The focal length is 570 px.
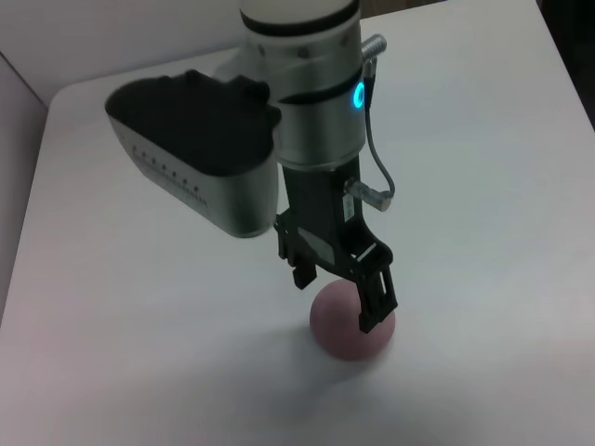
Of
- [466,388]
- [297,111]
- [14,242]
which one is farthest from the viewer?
[14,242]

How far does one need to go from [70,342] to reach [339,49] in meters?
0.387

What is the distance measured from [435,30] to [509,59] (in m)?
0.081

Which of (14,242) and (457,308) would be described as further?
(14,242)

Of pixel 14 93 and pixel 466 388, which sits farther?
pixel 14 93

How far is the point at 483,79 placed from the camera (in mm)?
565

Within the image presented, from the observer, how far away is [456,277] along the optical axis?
489 millimetres

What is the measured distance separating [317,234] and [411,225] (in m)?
0.170

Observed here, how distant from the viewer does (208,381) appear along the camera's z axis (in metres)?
0.483

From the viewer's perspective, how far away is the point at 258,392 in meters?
0.474

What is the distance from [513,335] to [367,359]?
0.119 m

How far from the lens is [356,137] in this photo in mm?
301

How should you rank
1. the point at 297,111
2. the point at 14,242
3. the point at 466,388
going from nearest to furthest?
the point at 297,111 → the point at 466,388 → the point at 14,242

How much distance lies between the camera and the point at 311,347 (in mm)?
482

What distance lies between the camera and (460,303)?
1.575 ft

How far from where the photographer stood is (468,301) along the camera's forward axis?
0.480m

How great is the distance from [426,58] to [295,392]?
0.356 m

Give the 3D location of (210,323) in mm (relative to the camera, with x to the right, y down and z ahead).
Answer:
(-76, 83, 502)

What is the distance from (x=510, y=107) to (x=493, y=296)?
19.1 cm

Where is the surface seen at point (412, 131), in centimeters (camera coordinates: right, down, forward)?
(11.2, -9.5, 55.3)

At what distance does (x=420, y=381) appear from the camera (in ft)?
1.510

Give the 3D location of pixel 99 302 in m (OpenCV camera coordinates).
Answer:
(-0.181, 0.067, 0.527)

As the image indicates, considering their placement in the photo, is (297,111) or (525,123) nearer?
(297,111)
